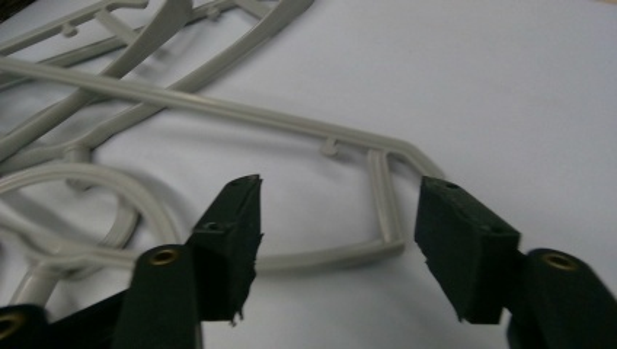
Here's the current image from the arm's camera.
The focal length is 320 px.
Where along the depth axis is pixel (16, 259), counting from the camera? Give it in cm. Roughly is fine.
approximately 17 cm
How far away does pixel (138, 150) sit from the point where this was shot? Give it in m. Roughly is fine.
approximately 0.20 m
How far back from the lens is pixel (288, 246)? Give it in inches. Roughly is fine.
approximately 6 in
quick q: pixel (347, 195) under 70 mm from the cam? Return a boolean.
false
